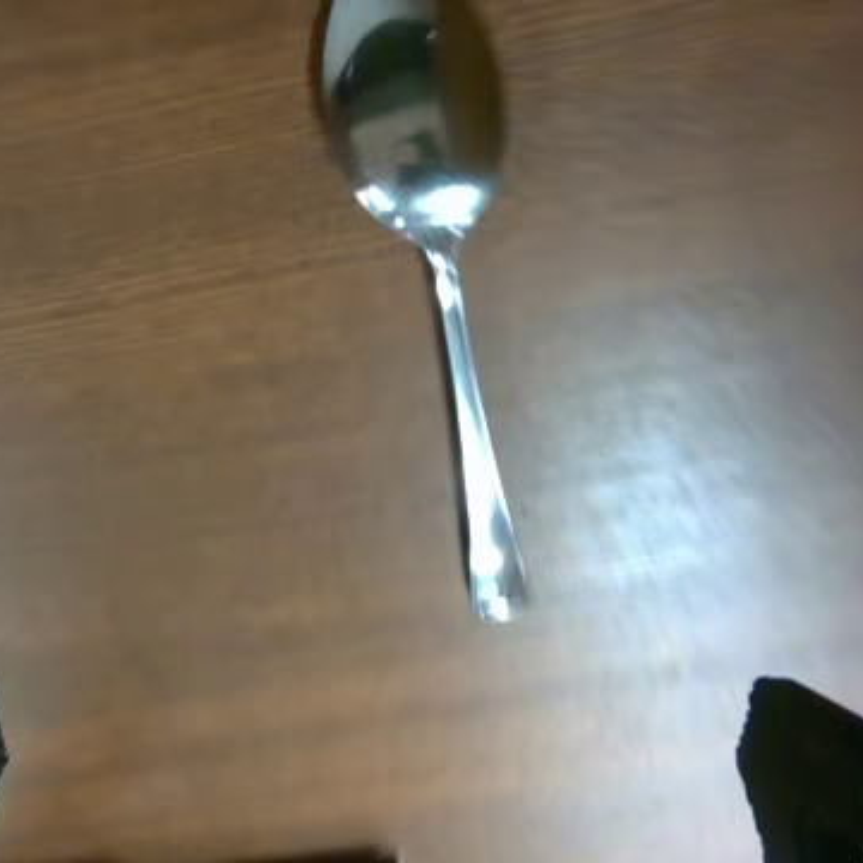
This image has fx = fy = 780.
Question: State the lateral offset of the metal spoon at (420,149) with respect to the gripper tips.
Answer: 13 millimeters to the right

